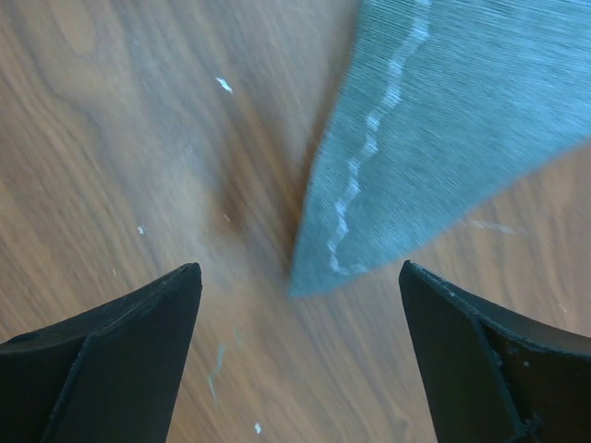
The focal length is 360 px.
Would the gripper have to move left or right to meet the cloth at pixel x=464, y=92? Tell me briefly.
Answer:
Right, that's it.
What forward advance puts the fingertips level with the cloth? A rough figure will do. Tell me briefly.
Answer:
44 mm ahead.
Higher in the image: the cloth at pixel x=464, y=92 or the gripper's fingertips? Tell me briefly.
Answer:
In the image, the cloth at pixel x=464, y=92 appears higher than the gripper's fingertips.
